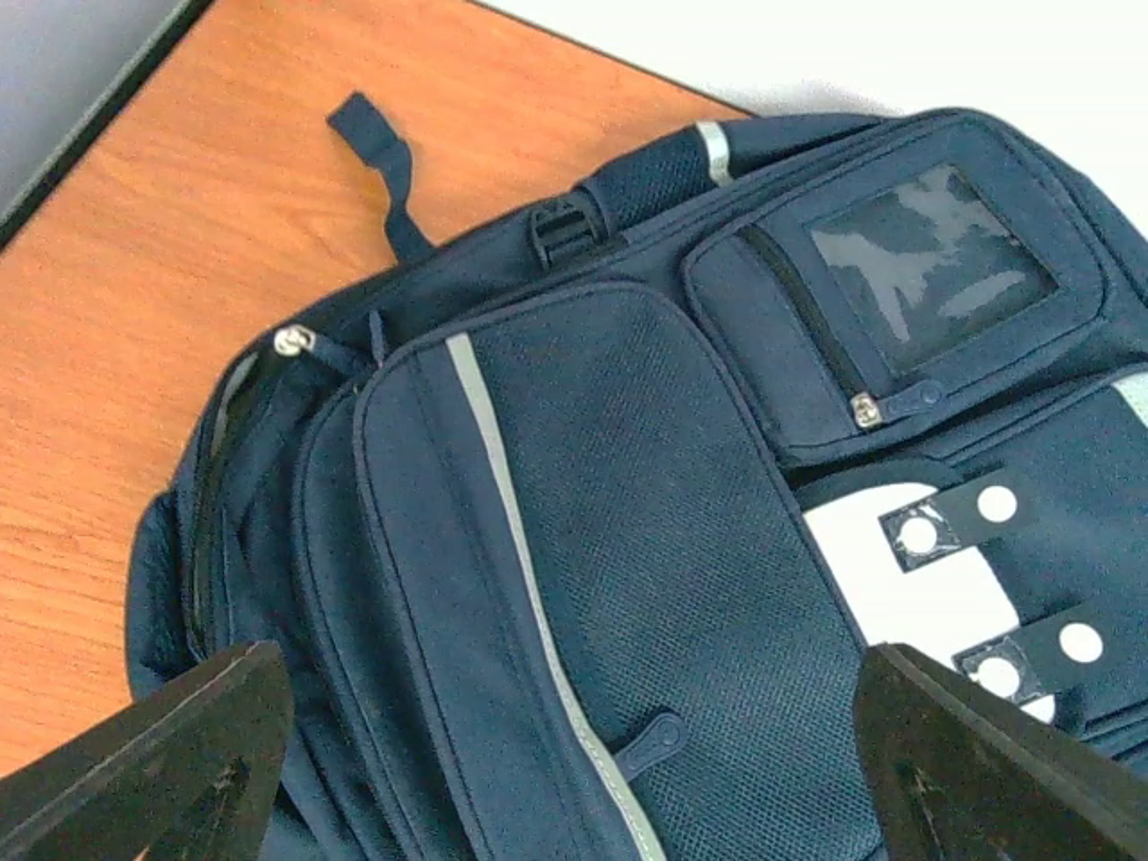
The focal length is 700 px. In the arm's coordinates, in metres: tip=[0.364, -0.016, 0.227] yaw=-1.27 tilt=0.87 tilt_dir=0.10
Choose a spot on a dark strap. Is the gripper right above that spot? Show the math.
Dark strap: pixel (356, 121)
Where the gripper would land: (468, 720)
Error right in the image ≈ -0.076 m
Error up in the image ≈ 0.305 m
Image right, in the arm's axes = (cos(yaw), sin(yaw)) = (cos(-1.27), sin(-1.27)) = (0.296, -0.955)
Image up, in the arm's axes = (-sin(yaw), cos(yaw)) = (0.955, 0.296)
Move = error right · image right + error up · image up = -0.076 · (0.296, -0.955) + 0.305 · (0.955, 0.296) = (0.269, 0.163) m
Goal = tip + move = (0.364, -0.016) + (0.269, 0.163) = (0.633, 0.147) m
Length of the move = √(0.269² + 0.163²) = 0.315 m
Lined up (within 0.02 m)? 0.315 ≥ 0.02, so no
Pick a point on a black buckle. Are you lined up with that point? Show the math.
Black buckle: pixel (564, 228)
Where the gripper would land: (468, 720)
Error right in the image ≈ 0.032 m
Error up in the image ≈ 0.216 m
Image right, in the arm's axes = (cos(yaw), sin(yaw)) = (cos(-1.27), sin(-1.27)) = (0.296, -0.955)
Image up, in the arm's axes = (-sin(yaw), cos(yaw)) = (0.955, 0.296)
Move = error right · image right + error up · image up = 0.032 · (0.296, -0.955) + 0.216 · (0.955, 0.296) = (0.216, 0.033) m
Goal = tip + move = (0.364, -0.016) + (0.216, 0.033) = (0.580, 0.017) m
Length of the move = √(0.216² + 0.033²) = 0.219 m
Lined up (within 0.02 m)? 0.219 ≥ 0.02, so no
